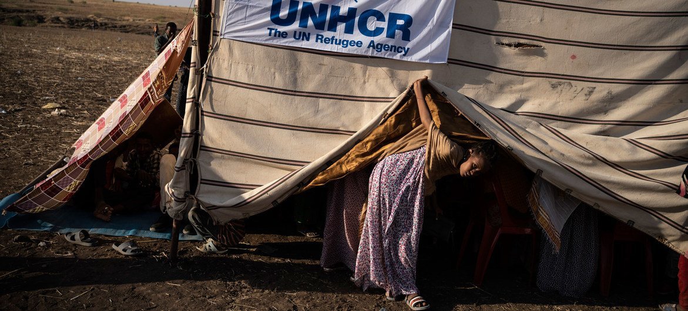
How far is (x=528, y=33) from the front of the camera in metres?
3.79

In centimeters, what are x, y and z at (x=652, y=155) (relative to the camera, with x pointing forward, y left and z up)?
(366, -224, 0)

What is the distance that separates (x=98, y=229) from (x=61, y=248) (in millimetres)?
371

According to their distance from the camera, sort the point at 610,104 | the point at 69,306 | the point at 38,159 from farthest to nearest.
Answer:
the point at 38,159, the point at 610,104, the point at 69,306

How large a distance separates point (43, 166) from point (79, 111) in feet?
7.88

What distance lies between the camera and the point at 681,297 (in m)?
3.62

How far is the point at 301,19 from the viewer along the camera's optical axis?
12.3 ft

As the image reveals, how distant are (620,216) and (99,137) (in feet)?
13.8

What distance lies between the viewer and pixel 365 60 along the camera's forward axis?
3.83 meters

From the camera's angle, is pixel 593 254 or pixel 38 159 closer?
pixel 593 254

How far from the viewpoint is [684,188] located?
3.50 m

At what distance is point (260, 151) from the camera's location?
387 centimetres

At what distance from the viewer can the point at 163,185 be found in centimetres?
408

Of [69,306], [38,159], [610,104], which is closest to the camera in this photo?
[69,306]

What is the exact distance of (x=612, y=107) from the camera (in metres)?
3.85

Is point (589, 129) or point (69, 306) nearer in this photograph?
point (69, 306)

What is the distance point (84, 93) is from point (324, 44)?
21.3 ft

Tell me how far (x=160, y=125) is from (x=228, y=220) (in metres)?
1.48

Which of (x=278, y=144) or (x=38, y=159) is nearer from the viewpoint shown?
(x=278, y=144)

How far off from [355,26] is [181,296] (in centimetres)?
229

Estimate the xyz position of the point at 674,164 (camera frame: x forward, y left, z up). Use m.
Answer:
(3.71, -2.42, -0.07)

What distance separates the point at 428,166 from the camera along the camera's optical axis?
11.5 ft

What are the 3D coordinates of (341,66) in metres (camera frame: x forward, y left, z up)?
(3.83, 0.02, 0.68)
